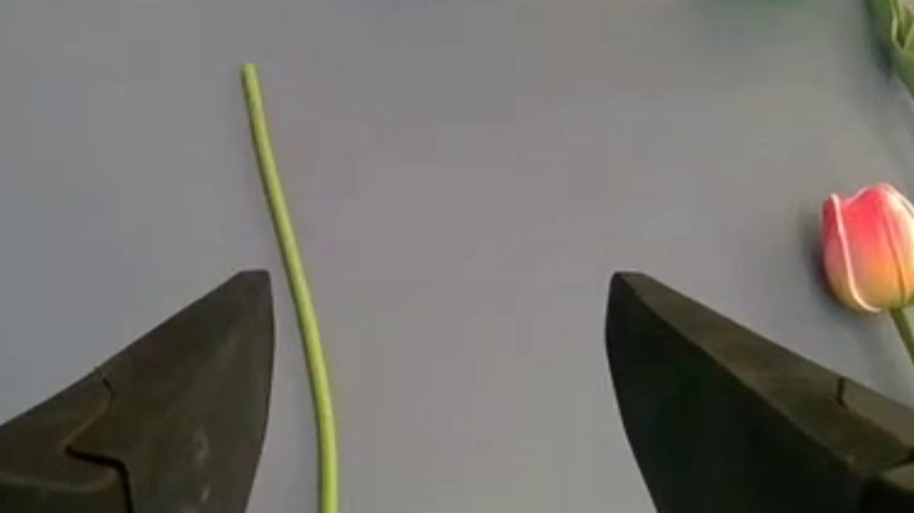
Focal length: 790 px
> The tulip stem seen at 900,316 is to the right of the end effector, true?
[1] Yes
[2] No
[1] Yes
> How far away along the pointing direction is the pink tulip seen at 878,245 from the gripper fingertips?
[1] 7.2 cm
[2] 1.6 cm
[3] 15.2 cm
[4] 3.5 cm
[3] 15.2 cm
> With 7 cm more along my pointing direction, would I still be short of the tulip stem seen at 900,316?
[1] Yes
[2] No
[1] Yes
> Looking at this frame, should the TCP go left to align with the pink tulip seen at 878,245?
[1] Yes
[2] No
[2] No
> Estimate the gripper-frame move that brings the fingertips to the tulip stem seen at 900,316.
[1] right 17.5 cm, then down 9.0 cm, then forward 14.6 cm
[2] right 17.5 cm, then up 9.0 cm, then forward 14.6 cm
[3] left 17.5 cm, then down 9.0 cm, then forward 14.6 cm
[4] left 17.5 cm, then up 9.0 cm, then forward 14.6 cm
[1] right 17.5 cm, then down 9.0 cm, then forward 14.6 cm
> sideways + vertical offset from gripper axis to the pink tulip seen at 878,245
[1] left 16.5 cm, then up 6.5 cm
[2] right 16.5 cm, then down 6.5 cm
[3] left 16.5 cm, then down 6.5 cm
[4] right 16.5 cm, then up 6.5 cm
[2] right 16.5 cm, then down 6.5 cm
